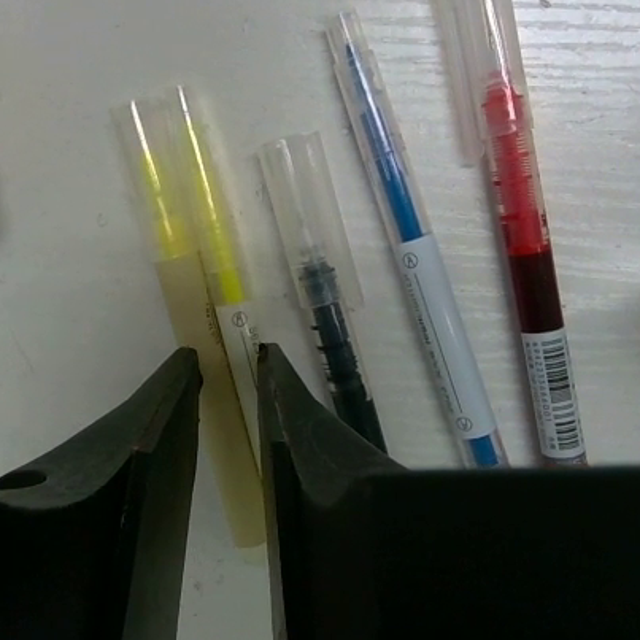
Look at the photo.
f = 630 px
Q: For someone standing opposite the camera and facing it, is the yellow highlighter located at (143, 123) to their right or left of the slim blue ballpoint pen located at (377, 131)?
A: Right.
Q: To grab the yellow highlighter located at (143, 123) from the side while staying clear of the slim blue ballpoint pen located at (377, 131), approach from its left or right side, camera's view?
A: Left.
